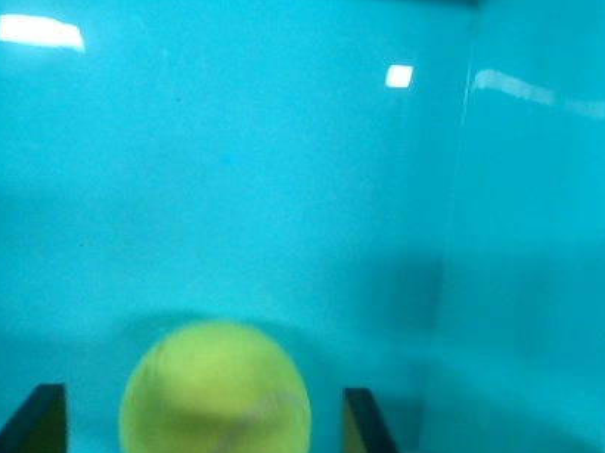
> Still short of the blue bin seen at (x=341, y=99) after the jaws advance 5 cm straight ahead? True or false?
True
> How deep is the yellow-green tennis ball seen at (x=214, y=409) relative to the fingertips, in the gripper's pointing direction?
Approximately 2.9 cm
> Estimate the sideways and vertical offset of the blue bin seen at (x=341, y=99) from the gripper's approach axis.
Right: 4.8 cm, up: 9.2 cm
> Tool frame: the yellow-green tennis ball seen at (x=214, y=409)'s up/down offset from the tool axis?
Down: 1.4 cm
